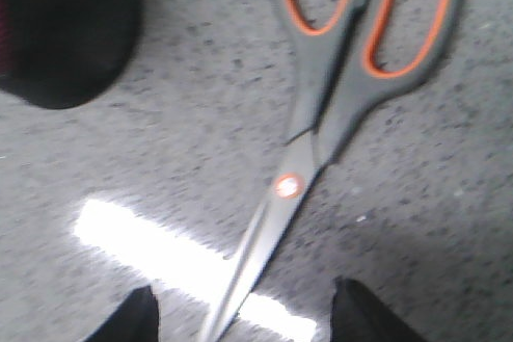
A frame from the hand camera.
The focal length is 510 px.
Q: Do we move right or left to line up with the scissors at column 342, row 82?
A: Right
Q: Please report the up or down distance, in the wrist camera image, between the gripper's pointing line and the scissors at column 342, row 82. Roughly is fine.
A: Up: 37mm
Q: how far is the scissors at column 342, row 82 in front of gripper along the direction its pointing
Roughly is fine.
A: ~108mm
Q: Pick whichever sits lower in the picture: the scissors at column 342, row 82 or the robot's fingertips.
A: The robot's fingertips
